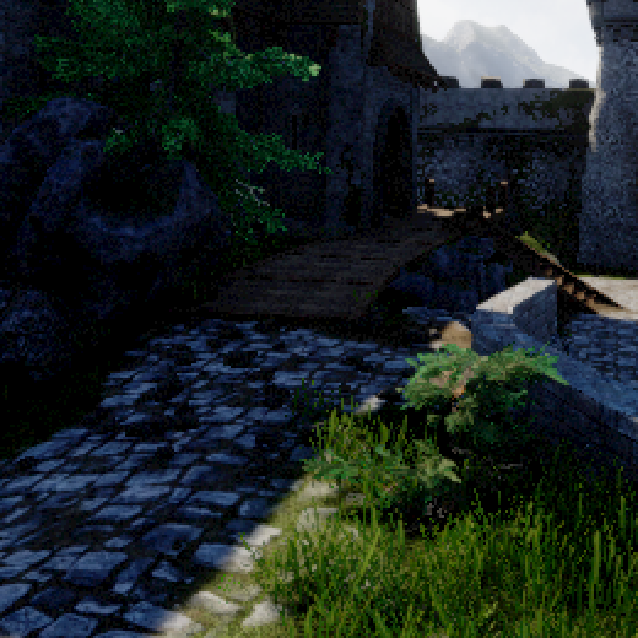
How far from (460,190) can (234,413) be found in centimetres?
4305

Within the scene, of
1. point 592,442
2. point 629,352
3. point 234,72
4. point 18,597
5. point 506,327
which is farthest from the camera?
point 629,352

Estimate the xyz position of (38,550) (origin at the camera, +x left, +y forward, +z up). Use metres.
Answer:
(1.83, 6.08, -1.47)

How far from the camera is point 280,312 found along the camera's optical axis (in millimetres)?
12211

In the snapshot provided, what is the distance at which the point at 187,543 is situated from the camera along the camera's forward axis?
5.93 meters

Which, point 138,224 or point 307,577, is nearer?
point 307,577

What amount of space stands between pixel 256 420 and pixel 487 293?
11.2m

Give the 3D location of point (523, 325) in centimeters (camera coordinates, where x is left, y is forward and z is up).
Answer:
(-280, 1058, -5)

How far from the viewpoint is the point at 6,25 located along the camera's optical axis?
13.3 meters

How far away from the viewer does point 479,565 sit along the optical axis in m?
5.01

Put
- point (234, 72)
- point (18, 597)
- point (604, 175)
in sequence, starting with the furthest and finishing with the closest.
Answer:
point (604, 175)
point (234, 72)
point (18, 597)

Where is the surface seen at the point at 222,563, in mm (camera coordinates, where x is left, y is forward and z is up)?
(578, 5726, -1522)

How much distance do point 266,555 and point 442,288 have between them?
35.4ft

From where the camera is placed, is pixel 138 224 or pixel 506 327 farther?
pixel 138 224

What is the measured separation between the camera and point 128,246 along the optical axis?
10.8 metres

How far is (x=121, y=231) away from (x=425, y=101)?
40.7 m

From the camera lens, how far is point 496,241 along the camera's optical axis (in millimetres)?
24132

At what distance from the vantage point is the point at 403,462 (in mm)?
6743

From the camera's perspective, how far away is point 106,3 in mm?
11392

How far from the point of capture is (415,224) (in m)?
24.2

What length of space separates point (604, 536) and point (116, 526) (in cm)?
341

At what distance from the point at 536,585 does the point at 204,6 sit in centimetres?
1037

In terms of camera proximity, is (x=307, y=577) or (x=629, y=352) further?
(x=629, y=352)
